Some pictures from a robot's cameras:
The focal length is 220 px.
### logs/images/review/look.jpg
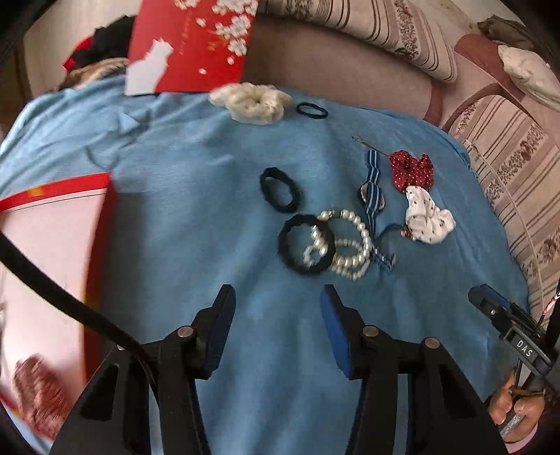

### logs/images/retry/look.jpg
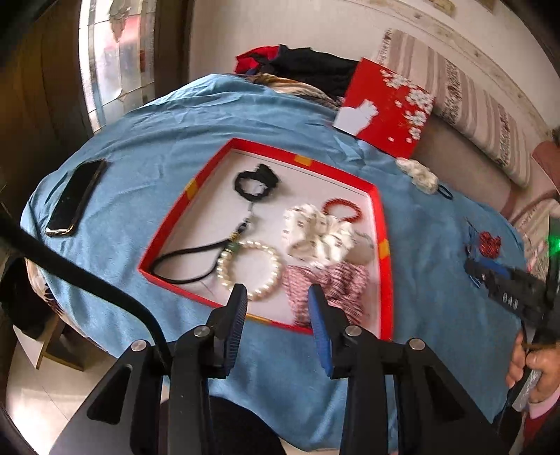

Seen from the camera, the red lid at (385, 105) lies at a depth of 0.447 metres.
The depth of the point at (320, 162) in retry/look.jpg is 0.339 metres.
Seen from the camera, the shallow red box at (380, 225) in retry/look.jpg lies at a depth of 0.287 metres.
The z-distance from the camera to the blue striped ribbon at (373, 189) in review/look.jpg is 0.258 metres.
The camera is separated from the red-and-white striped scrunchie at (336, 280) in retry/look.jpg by 0.198 metres.
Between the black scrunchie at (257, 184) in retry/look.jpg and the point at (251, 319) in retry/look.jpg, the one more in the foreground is the point at (251, 319) in retry/look.jpg.
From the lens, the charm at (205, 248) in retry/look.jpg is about 0.228 metres away.
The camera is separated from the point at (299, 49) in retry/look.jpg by 0.599 metres.
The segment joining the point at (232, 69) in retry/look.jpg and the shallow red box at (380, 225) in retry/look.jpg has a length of 1.009 metres.
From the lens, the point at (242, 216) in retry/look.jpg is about 0.267 metres away.
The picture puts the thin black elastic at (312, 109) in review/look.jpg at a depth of 0.345 metres.
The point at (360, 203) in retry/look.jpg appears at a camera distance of 0.338 metres.
